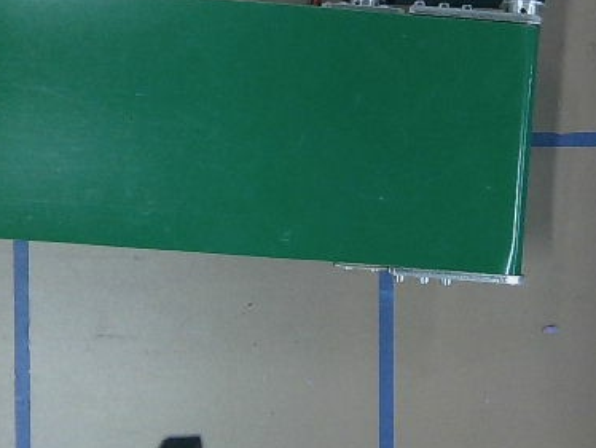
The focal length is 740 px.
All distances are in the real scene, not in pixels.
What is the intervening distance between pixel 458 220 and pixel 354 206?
0.062 m

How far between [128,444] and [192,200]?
193 millimetres

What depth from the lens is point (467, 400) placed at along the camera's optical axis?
1.689 ft

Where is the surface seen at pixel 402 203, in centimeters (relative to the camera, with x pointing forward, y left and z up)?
(43.4, -6.2, 1.2)

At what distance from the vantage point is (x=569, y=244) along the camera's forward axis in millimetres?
502

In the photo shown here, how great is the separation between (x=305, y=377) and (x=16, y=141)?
0.240 metres

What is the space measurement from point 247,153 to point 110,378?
0.643ft

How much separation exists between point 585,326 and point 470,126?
0.594 feet

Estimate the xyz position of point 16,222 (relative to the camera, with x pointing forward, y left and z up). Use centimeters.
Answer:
(44.9, 16.3, 0.2)

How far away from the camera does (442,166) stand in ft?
1.414

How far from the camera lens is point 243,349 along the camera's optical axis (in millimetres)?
520

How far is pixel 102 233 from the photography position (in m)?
0.447

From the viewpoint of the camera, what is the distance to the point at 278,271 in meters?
0.514

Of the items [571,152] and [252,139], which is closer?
[252,139]

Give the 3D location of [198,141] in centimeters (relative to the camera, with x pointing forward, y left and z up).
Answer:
(44.0, 5.8, 4.9)

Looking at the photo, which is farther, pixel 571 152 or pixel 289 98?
pixel 571 152

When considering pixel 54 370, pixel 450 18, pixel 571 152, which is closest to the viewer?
pixel 450 18

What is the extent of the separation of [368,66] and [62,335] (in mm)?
278

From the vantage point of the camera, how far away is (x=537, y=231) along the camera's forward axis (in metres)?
0.502

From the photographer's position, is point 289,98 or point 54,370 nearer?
point 289,98

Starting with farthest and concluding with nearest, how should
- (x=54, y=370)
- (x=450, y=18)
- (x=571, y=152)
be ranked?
1. (x=54, y=370)
2. (x=571, y=152)
3. (x=450, y=18)

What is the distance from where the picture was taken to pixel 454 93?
0.427 meters

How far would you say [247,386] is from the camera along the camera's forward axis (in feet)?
1.713
